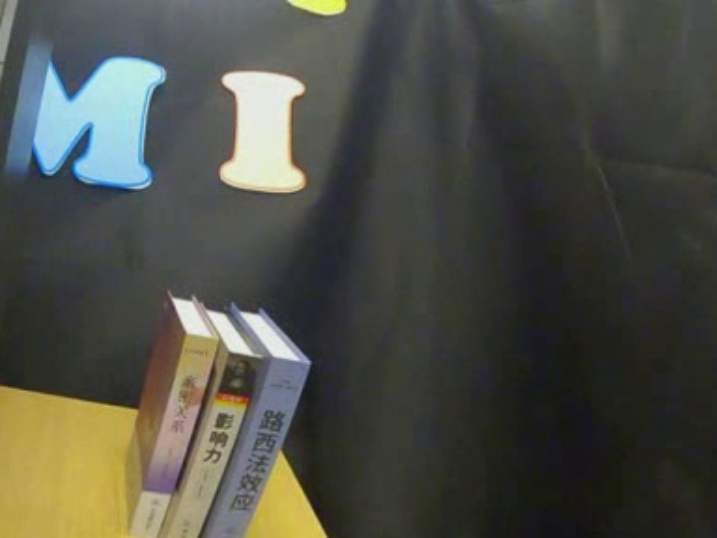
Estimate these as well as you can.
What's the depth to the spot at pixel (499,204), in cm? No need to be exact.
103 centimeters
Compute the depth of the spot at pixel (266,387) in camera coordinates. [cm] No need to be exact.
46 centimeters
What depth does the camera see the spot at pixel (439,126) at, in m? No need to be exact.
1.15 meters
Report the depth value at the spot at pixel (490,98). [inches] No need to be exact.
43 inches
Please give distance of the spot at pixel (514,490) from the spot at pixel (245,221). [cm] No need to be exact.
67 centimeters
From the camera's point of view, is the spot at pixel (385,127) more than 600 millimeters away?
yep
